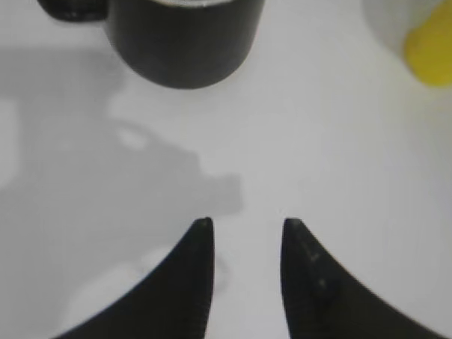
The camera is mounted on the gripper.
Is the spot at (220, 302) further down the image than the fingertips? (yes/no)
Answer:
Yes.
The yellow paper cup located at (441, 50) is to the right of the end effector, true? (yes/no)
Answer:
Yes.
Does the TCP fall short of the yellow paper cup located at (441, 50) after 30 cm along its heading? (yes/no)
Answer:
No.
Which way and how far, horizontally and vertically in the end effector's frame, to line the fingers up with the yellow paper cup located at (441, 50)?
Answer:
Right by 12.1 cm, then up by 4.9 cm.
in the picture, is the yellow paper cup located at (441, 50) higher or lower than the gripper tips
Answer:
Higher.
